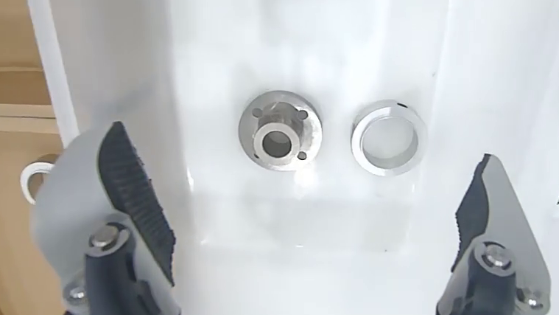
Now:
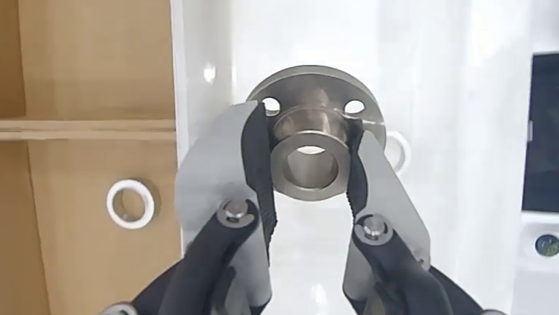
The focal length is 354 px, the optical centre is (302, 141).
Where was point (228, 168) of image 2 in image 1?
moved
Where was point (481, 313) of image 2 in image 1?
on the gripper
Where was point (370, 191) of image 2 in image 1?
moved
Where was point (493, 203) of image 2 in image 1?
[524, 199]
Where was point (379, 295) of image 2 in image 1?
on the gripper
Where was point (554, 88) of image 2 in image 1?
out of view
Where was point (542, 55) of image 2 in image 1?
out of view
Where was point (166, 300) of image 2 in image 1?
on the gripper
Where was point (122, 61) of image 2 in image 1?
out of view
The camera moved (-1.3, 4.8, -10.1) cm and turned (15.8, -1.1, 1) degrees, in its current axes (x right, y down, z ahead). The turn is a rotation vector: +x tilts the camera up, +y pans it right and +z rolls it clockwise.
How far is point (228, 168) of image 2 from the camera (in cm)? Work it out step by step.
Same point in image 1: it moved, so can't triangulate
Depth ≈ 9.7 cm
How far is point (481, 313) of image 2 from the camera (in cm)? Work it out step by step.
Same point in image 1: it moves with the camera, so can't triangulate
Depth ≈ 7.6 cm
